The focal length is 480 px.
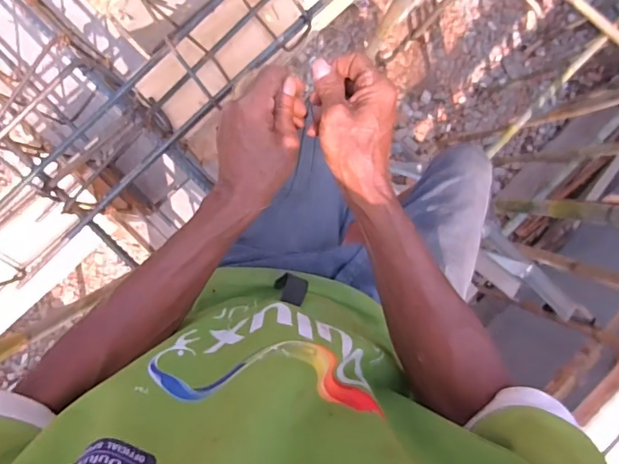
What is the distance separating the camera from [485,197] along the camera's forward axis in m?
0.673

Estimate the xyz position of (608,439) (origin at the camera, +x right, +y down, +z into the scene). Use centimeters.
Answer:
(73.1, 50.5, 117.3)

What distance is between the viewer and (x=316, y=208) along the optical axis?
565 mm

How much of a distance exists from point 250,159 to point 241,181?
21 millimetres

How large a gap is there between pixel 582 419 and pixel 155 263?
4.031 feet

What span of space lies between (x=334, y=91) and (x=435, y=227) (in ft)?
0.935

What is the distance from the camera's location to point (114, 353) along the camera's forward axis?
1.244ft

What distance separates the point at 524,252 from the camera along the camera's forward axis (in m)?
2.396

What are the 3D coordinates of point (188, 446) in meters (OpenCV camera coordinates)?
(-0.063, 0.112, 0.259)

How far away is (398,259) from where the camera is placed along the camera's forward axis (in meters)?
0.394

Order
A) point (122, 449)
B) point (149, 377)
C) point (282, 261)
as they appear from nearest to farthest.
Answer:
point (122, 449) → point (149, 377) → point (282, 261)

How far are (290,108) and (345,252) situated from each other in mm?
194

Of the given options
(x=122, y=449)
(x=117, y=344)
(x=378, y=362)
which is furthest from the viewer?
(x=378, y=362)

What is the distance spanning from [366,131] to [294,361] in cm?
18.8

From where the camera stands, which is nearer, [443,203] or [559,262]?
[443,203]

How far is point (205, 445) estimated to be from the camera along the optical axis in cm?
26.0

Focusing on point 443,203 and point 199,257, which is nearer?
point 199,257

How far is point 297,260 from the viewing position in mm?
531

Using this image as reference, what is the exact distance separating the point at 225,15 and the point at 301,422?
2.441ft

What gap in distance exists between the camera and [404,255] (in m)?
0.392

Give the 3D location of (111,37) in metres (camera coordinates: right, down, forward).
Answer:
(-0.439, -0.432, 1.066)

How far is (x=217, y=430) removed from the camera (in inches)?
10.64

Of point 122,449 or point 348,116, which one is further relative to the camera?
point 348,116
